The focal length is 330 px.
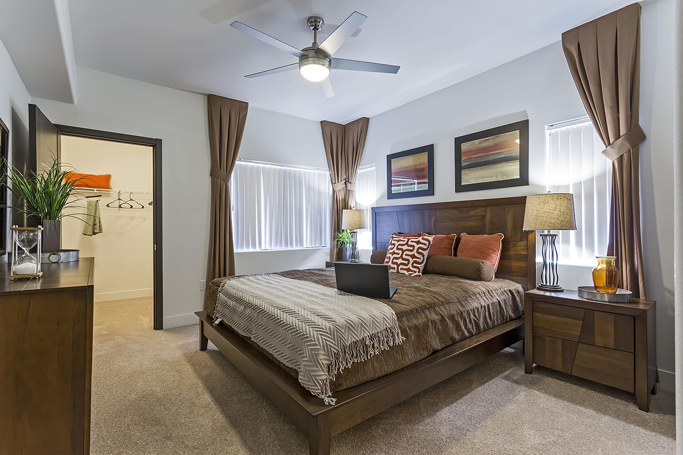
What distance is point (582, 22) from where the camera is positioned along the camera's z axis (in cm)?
268

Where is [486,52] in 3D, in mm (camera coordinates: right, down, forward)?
(1362, -1652, 3115)

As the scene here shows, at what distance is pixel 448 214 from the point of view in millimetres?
3754

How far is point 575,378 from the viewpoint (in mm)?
2492

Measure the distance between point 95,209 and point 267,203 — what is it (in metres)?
2.78

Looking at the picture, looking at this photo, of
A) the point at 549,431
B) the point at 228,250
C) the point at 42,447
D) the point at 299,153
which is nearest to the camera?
the point at 42,447

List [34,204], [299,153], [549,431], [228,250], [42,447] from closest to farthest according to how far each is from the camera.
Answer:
1. [42,447]
2. [549,431]
3. [34,204]
4. [228,250]
5. [299,153]

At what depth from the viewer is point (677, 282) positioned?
0.31 metres

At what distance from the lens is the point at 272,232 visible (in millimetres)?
4676

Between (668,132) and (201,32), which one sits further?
(201,32)

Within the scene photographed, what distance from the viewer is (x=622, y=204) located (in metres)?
2.46

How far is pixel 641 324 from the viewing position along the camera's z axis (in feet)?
6.78

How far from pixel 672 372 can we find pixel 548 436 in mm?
1279

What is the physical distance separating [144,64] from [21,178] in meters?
1.66

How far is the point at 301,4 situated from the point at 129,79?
7.74 ft

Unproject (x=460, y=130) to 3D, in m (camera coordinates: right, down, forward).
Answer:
(1.34, -1.09, 3.74)

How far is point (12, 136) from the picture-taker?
98.9 inches

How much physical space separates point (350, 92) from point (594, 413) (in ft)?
12.2

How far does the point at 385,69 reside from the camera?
104 inches

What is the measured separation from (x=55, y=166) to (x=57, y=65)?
792mm

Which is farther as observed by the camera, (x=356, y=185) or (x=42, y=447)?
(x=356, y=185)

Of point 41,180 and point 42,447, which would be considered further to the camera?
point 41,180

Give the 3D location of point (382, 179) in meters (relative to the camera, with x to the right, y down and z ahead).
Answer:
(0.58, -0.69, 4.72)
